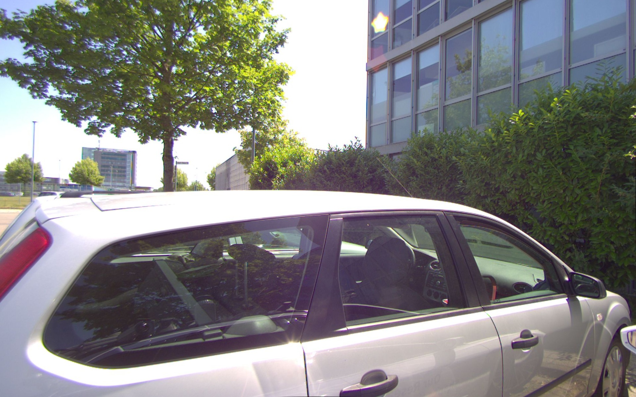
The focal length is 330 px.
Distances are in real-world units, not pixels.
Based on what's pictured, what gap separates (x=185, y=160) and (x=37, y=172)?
7424 cm

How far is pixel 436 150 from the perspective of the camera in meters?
7.21

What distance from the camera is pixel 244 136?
780 inches

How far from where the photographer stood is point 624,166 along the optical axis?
13.0ft

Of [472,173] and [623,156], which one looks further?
[472,173]

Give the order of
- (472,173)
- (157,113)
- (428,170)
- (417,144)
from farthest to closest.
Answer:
(157,113)
(417,144)
(428,170)
(472,173)

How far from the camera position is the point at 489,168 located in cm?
533

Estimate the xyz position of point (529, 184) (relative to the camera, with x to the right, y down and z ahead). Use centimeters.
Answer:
(308, -24, 480)

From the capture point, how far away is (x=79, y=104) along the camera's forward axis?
29.1 feet

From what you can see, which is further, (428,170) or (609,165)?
(428,170)

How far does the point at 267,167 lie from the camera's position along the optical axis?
13006mm

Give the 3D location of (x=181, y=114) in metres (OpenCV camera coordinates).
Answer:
(-3.56, -2.13, 8.33)

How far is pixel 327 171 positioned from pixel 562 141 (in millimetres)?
5760

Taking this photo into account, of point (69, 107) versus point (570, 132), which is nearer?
point (570, 132)

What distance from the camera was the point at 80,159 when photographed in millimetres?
73460

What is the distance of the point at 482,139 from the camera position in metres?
5.61

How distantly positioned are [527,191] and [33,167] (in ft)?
296

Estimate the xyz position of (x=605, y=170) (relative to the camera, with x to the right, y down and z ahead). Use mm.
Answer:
(3652, -376, 4176)

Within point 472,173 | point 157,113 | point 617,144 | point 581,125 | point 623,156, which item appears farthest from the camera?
point 157,113

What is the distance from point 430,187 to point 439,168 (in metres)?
0.44

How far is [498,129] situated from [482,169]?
2.14 ft

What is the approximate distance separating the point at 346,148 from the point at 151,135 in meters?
5.40

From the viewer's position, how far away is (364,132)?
14035 millimetres
